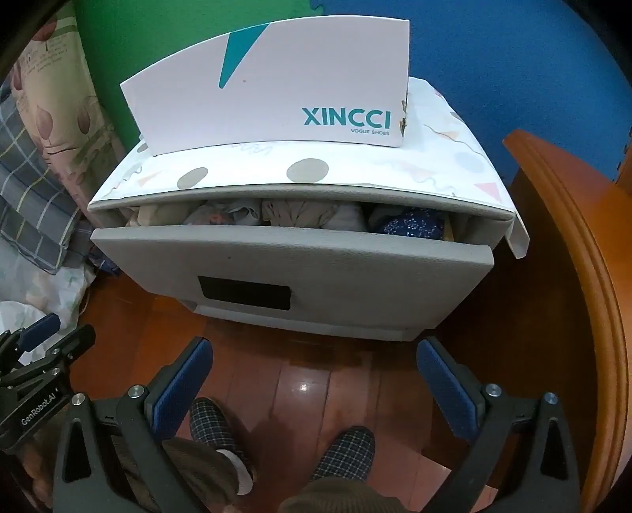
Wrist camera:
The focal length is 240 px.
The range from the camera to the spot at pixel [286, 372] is 53 cm.
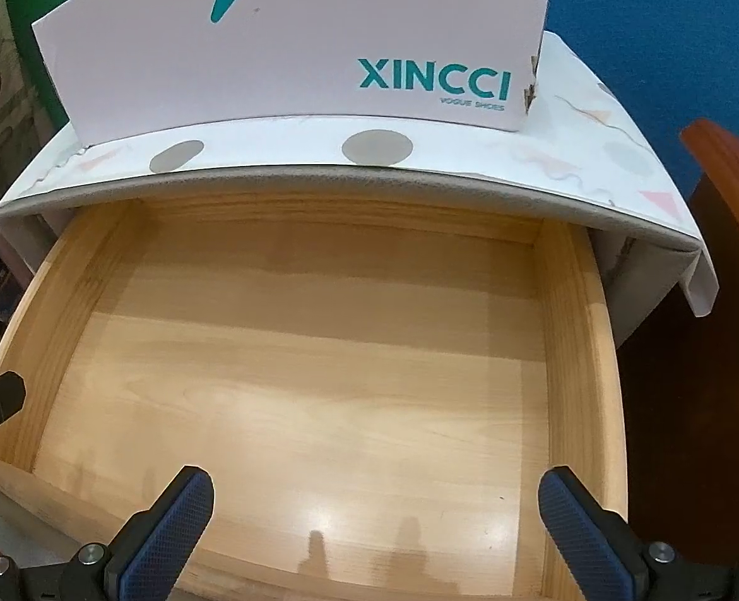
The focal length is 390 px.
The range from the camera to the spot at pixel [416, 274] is 22 cm.
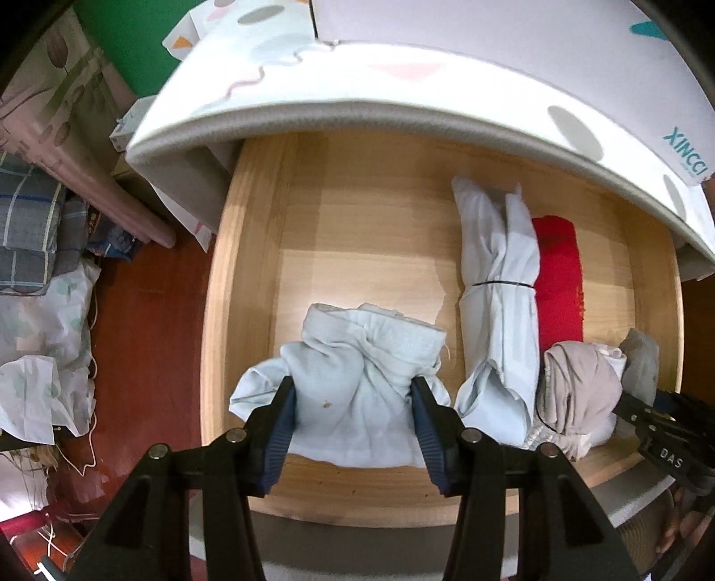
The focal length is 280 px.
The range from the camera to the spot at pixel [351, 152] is 23 cm.
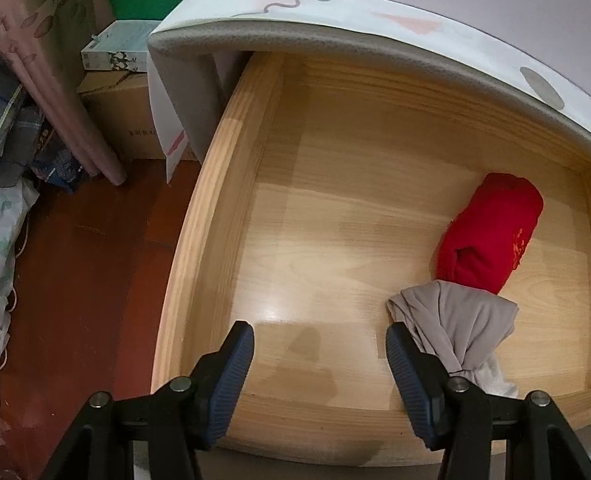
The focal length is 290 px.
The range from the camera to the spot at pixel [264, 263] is 22 cm.
